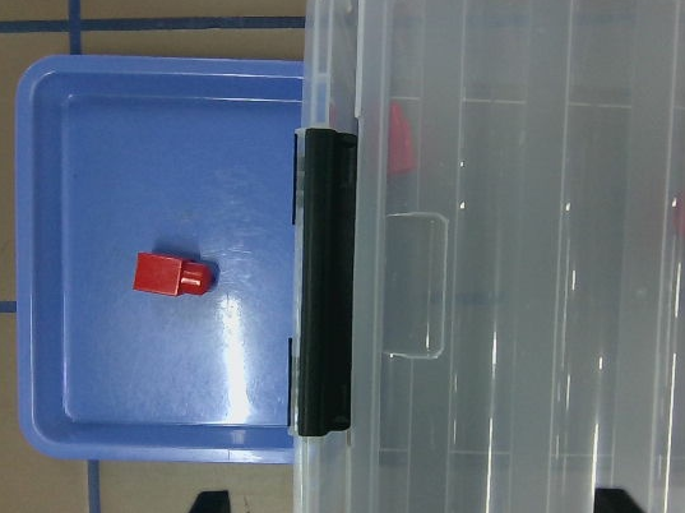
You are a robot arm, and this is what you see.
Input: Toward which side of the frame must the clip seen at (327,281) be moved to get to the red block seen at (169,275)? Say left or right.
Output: left
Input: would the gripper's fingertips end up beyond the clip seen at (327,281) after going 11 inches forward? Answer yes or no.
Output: yes
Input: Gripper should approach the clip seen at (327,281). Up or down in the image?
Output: up
